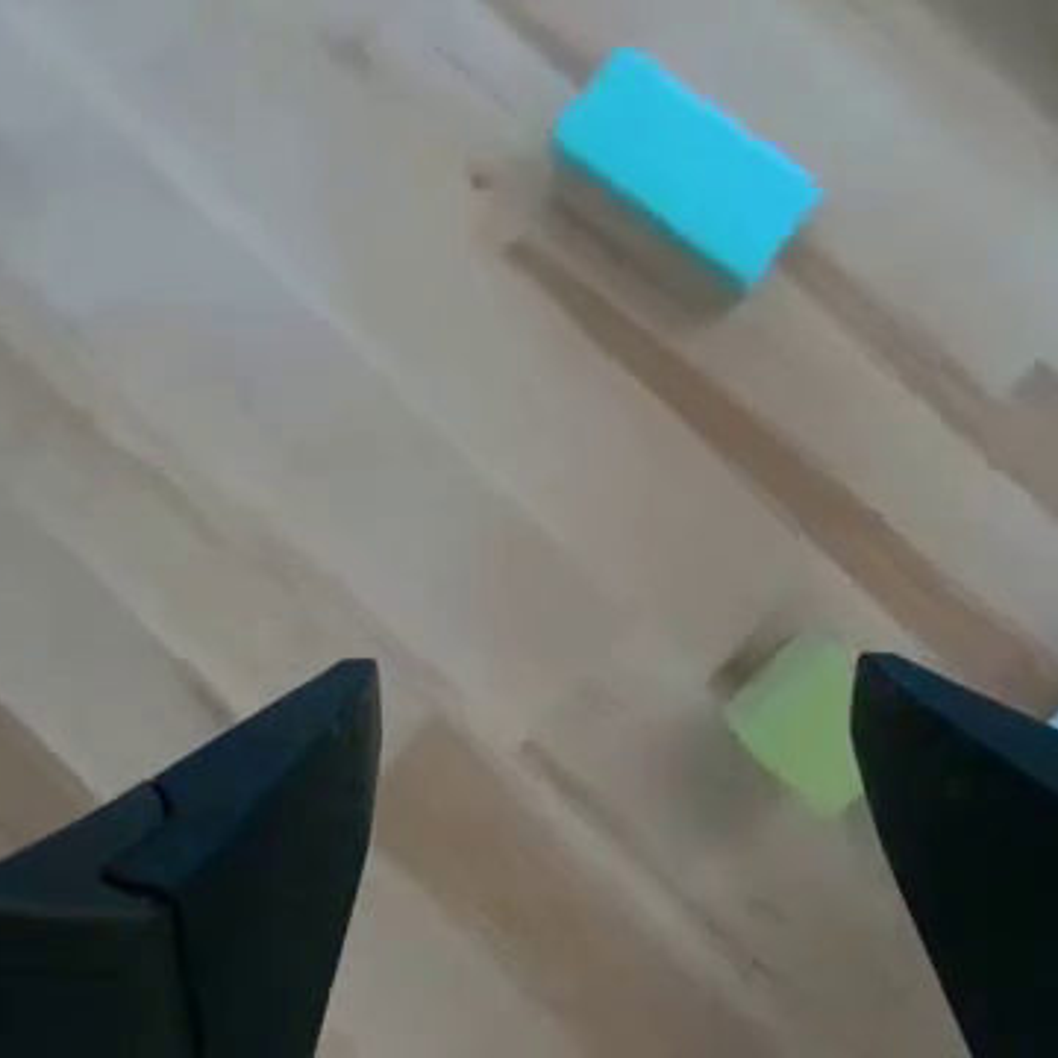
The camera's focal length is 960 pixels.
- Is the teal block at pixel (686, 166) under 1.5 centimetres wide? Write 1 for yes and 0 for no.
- 0
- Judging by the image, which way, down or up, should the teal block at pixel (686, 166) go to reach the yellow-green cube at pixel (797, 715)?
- down
